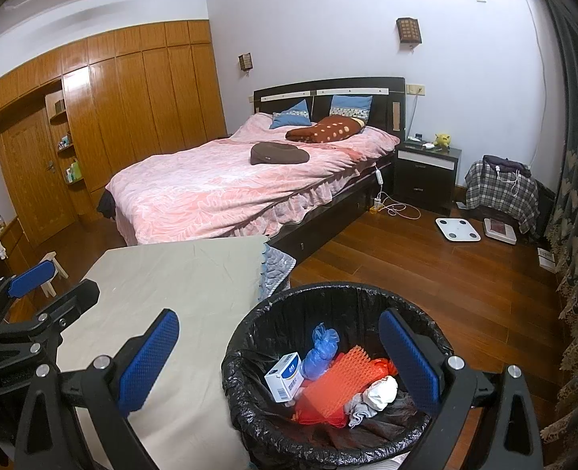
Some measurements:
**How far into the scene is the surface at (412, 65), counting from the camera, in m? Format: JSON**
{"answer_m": 1.48}

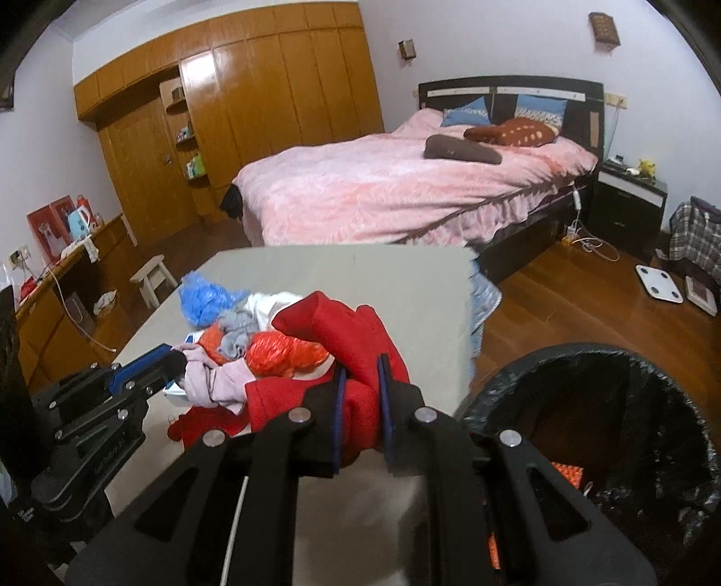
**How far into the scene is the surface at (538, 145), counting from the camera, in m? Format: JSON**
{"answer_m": 1.16}

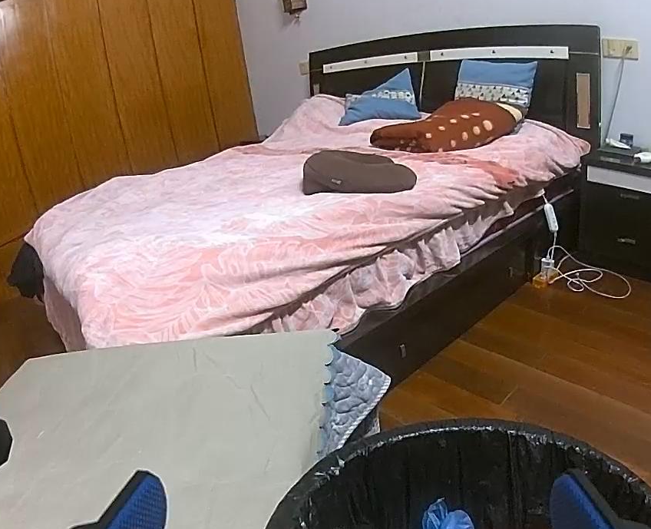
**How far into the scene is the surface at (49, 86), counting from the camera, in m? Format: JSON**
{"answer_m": 2.68}

